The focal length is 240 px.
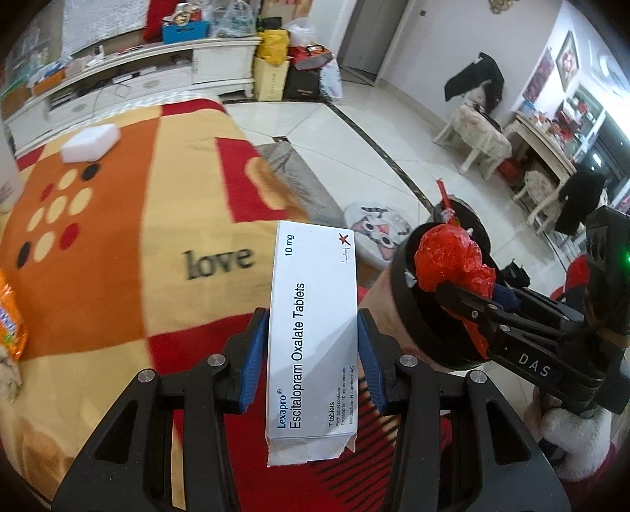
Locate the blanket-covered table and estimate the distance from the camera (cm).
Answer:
(118, 276), 14.6 cm

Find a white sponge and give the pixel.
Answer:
(91, 143)

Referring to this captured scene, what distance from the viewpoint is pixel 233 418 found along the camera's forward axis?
0.395 ft

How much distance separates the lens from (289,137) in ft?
3.949

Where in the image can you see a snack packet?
(12,315)

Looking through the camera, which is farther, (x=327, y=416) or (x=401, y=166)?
(x=401, y=166)

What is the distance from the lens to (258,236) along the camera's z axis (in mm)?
199

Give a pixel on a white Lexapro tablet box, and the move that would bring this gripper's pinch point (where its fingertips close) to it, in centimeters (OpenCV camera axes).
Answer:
(313,315), offset (0.1, -0.9, -2.4)

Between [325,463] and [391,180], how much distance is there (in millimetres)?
1290

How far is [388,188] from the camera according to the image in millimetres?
1157

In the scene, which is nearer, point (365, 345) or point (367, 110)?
point (365, 345)

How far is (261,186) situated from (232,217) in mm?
54

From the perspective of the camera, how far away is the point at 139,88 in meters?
0.938

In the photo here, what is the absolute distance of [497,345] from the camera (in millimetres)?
91

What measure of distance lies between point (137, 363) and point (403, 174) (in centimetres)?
145.2

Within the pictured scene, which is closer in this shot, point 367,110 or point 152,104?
point 152,104

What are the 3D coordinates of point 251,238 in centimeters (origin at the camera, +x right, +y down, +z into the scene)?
(-4.9, -1.6, 19.6)

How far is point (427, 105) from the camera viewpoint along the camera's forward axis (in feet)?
6.990

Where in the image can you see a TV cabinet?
(138, 75)

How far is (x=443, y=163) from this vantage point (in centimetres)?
160.1

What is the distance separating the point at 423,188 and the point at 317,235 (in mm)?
1371

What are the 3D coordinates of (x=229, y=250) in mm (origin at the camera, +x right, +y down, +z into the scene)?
(-65, -6, 185)
